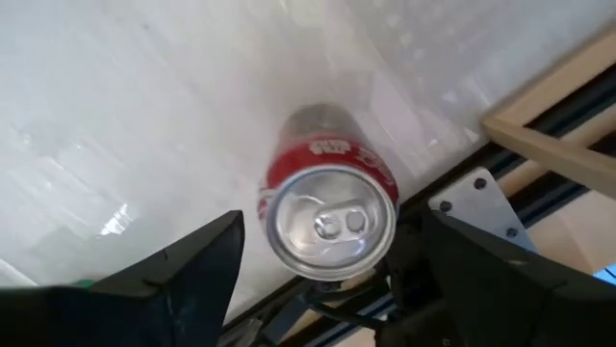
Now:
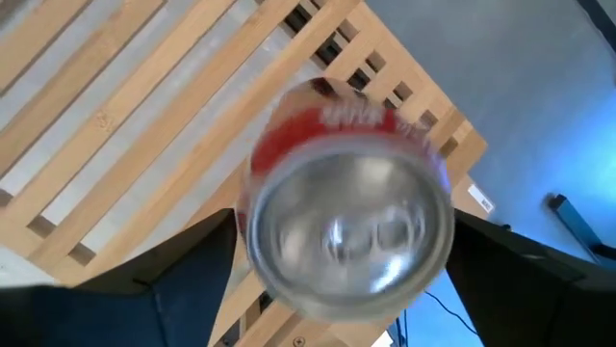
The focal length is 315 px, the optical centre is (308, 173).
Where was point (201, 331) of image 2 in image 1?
on the gripper
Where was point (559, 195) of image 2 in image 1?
out of view
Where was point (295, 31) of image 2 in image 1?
out of view
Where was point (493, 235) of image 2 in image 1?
on the gripper
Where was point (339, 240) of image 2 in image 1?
moved
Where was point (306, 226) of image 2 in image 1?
moved
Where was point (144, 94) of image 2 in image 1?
out of view
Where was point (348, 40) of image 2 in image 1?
out of view
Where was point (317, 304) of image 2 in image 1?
moved
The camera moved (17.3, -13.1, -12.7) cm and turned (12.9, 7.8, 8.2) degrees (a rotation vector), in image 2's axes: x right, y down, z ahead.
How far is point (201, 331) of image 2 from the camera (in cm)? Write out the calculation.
In image 1: it moves with the camera, so can't triangulate
Depth ≈ 8.2 cm
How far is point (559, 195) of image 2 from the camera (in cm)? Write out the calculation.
In image 1: out of view, so can't triangulate
Depth ≈ 148.0 cm
